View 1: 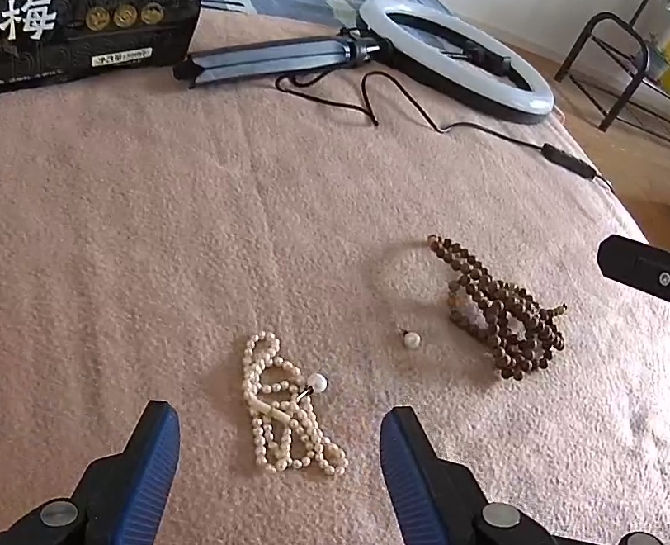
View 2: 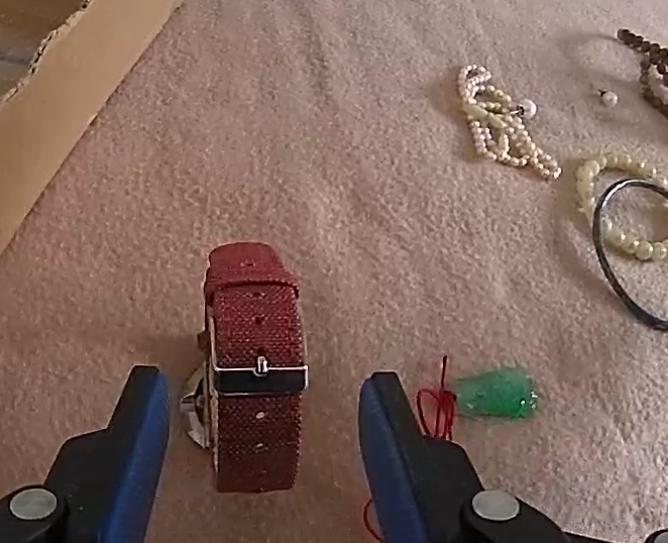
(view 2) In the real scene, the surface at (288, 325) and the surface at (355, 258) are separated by 81 mm, point to point.
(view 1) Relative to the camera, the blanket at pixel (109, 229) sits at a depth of 241 mm.
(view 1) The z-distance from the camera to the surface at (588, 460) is 258 mm.
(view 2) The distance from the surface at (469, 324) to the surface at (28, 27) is 218 mm.
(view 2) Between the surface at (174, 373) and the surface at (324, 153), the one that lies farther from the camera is the surface at (324, 153).
